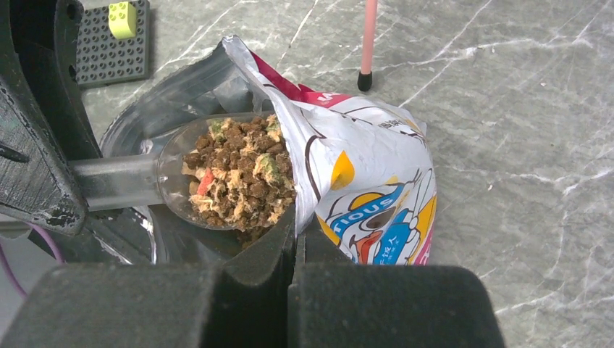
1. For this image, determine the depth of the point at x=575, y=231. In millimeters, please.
377 mm.
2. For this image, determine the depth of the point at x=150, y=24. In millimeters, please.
509 mm.
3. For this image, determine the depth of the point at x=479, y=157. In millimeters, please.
405 mm.
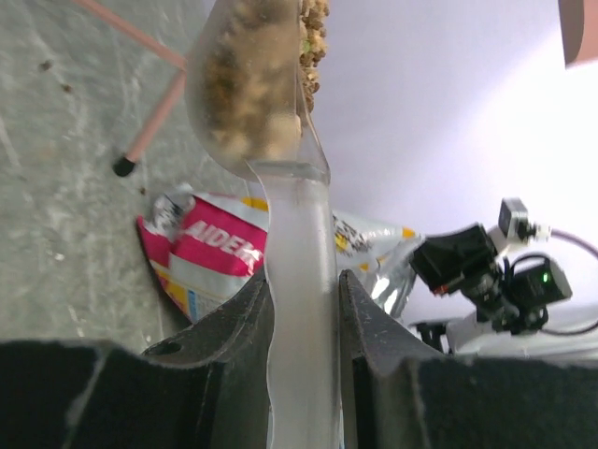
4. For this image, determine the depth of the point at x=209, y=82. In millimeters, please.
143 mm.
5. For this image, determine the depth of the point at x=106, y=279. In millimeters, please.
419 mm.
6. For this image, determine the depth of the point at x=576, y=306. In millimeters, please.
933 mm.
